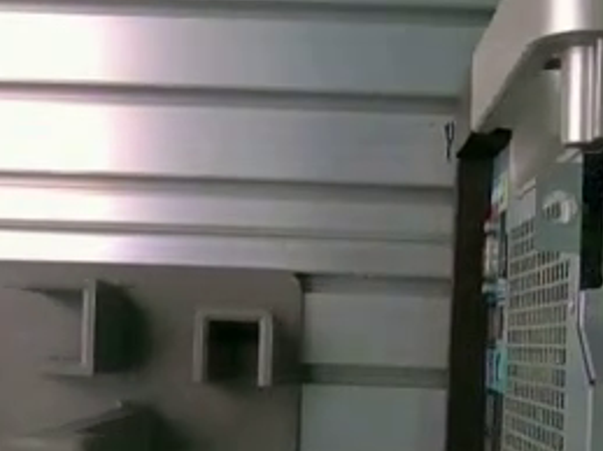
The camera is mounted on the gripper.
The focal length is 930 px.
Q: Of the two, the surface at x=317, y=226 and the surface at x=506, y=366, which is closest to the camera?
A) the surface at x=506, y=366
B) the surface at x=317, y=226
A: A
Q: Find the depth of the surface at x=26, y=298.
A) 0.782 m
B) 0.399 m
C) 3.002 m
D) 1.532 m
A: B
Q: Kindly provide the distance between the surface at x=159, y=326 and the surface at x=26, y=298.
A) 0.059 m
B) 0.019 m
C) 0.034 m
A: A
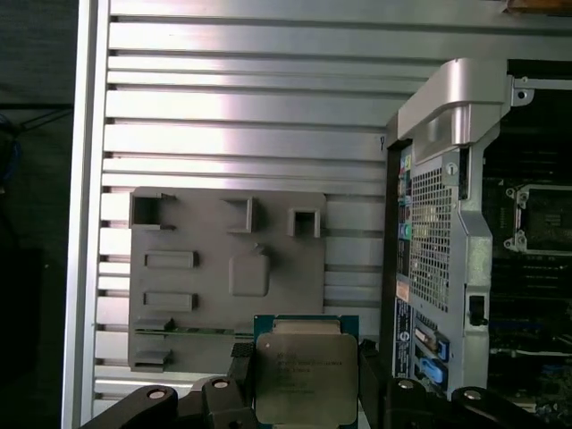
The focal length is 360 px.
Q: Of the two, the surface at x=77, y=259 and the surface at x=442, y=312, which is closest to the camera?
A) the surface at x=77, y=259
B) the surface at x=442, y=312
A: B
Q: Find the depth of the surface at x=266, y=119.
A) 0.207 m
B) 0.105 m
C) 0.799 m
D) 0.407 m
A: D
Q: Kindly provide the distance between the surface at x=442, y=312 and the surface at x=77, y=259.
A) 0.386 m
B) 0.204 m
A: A
